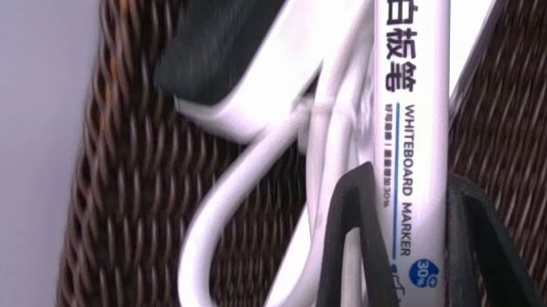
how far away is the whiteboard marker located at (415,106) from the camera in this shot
Approx. 12 cm
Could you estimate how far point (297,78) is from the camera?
Approx. 17 cm
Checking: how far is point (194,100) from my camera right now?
Approx. 17 cm
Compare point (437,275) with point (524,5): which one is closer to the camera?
Point (437,275)
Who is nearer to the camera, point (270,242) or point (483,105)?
Point (483,105)
